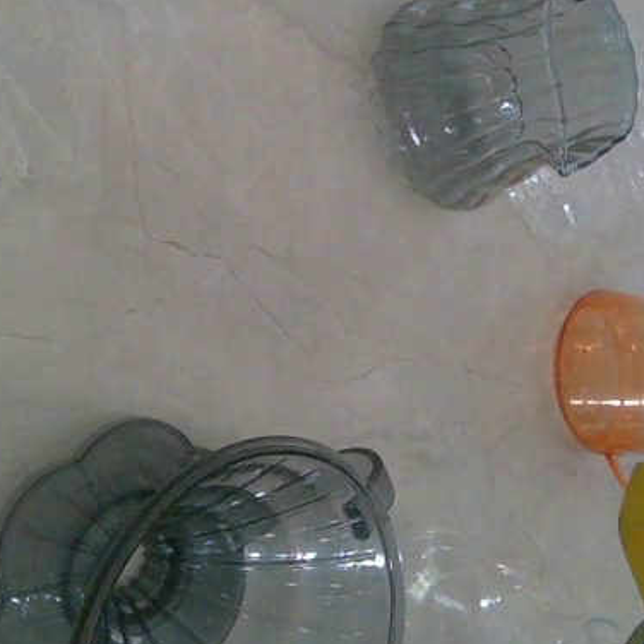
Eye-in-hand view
If the dark ribbed dripper seen at (x=196, y=560) were picked up and set down at the orange dripper seen at (x=641, y=372), which way would it have moved across the image: left or right?
Right.

To reach where the dark ribbed dripper seen at (x=196, y=560) sits, must the orange dripper seen at (x=641, y=372) move closer to the camera or farther from the camera?
Closer.

On screen, must the dark ribbed dripper seen at (x=196, y=560) move down or up to reach the orange dripper seen at (x=641, y=372)?
Up.

